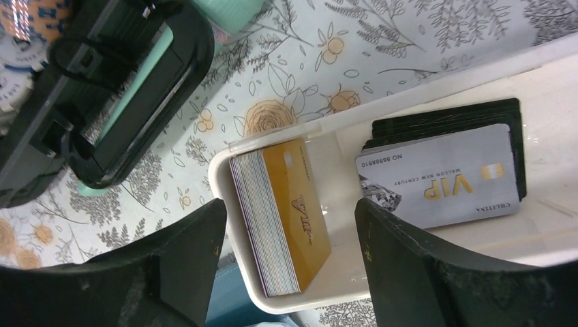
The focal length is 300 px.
Should the hand be moved left or right to match up with the white tray at (530, 238)? Right.
